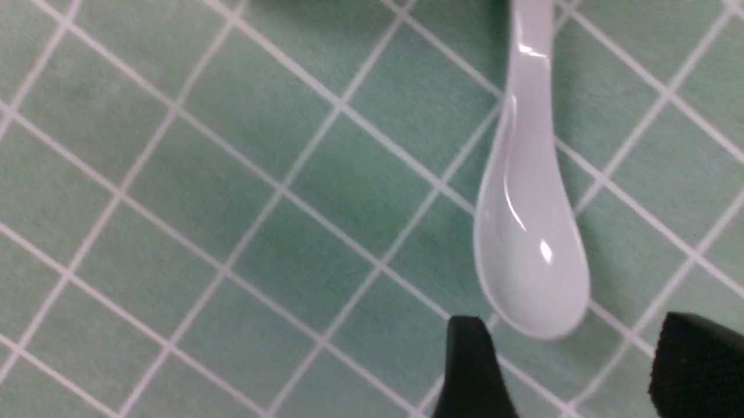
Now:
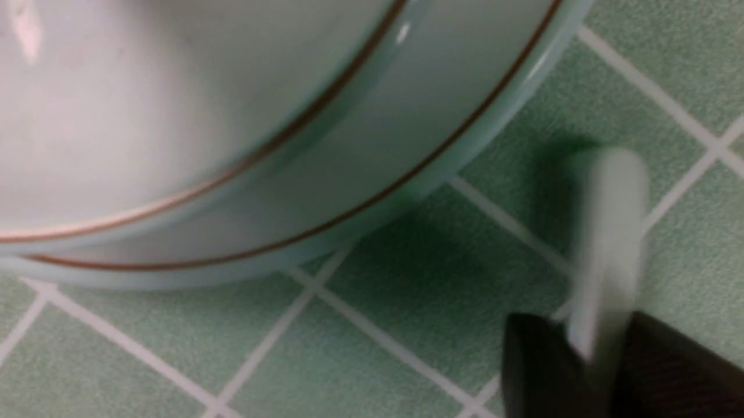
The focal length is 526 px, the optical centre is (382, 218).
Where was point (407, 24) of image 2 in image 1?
out of view
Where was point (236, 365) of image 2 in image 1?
[356, 75]
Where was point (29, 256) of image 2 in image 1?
out of view
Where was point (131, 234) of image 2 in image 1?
out of view
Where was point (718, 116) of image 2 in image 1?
out of view
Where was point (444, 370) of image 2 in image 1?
[483, 74]
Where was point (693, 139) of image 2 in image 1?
out of view
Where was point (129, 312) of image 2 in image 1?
[291, 40]
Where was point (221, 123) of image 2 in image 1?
out of view
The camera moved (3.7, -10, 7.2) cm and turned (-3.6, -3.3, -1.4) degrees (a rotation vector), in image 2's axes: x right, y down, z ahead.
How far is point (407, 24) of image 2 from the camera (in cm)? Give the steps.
In image 1: out of view, so can't triangulate
Estimated depth ≈ 9.2 cm
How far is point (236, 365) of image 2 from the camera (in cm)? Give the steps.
In image 1: (356, 75)
Lens distortion: small
Without the rotation = (356, 75) rotated by (3.6, 3.3, 1.4) degrees = (390, 39)
Parallax in y = 39 - 365 = -326 px
Pixels from centre = 39 - 218 = -179 px
Depth = (focal length × move down - pixels from centre × move ahead) / parallax = (526 × (-10) - (-179) × 7.2) / (-326) = (-5260 - (-1288.8)) / (-326) = -3971.2 / (-326) = 12.2 cm
